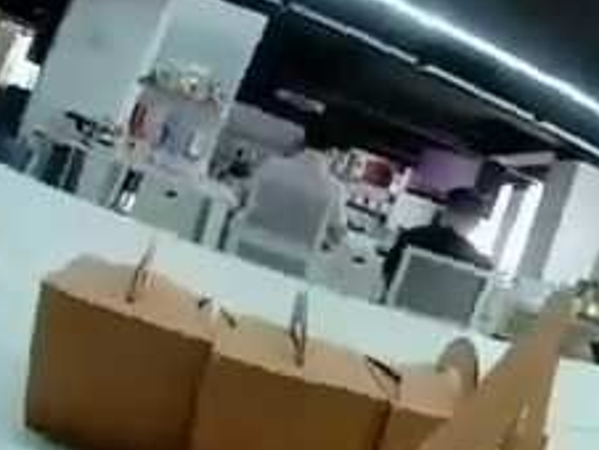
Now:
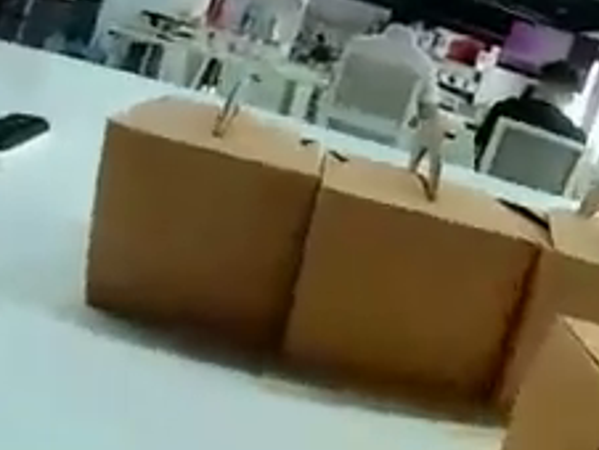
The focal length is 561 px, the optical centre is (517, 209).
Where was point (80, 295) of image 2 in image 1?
[18, 417]
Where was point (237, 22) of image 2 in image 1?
[157, 135]
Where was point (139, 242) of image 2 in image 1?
[68, 383]
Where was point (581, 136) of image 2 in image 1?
[488, 261]
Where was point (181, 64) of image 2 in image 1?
[101, 174]
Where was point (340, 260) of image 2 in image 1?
[227, 410]
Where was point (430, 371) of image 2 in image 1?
out of view
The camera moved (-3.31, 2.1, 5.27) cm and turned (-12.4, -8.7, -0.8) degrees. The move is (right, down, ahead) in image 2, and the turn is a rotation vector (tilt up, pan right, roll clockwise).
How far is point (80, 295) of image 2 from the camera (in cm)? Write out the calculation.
Same point in image 1: (18, 417)
Lens distortion: too large to triangulate
Depth ≈ 19.2 cm
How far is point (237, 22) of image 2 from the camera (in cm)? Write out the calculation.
Same point in image 1: (157, 135)
Lens distortion: too large to triangulate
Depth ≈ 327.8 cm
